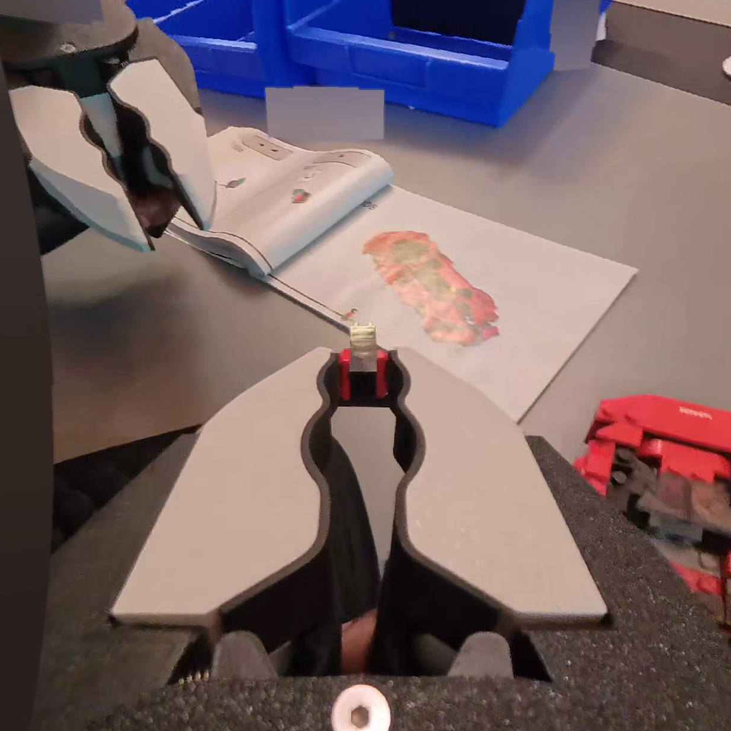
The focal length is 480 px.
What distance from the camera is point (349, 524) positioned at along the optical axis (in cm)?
18.2

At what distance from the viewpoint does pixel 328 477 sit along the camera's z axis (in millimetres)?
195

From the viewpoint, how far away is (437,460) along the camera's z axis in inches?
3.46

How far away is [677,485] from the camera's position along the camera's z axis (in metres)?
0.159

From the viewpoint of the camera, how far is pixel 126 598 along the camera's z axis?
64 mm

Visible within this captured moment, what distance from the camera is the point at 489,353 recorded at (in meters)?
0.248

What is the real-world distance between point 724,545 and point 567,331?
4.81 inches

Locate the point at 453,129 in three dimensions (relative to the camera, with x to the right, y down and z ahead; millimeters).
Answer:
(73, -192, 406)

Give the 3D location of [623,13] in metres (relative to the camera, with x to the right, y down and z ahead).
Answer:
(0.268, -0.362, 0.515)

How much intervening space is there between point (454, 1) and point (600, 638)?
564mm

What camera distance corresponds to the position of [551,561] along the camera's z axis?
0.069 m

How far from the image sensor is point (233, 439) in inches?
3.64

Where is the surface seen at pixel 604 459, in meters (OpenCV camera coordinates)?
(0.086, 0.035, 0.172)

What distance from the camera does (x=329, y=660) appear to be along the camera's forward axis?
15.4 centimetres
